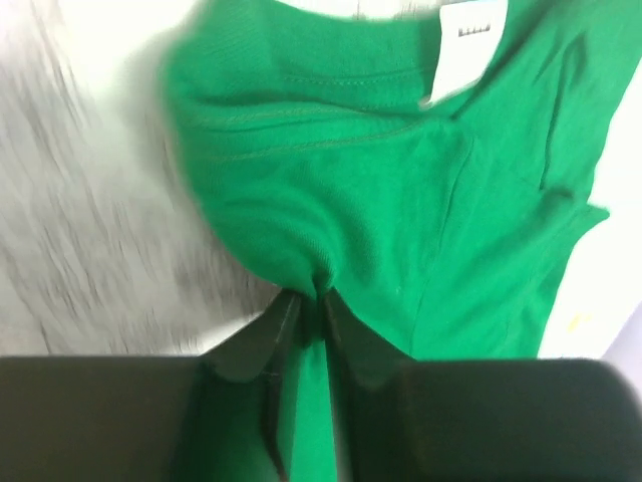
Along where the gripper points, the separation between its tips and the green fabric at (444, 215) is thirty-seven millimetres.
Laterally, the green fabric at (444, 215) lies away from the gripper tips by fifty-eight millimetres to the right.
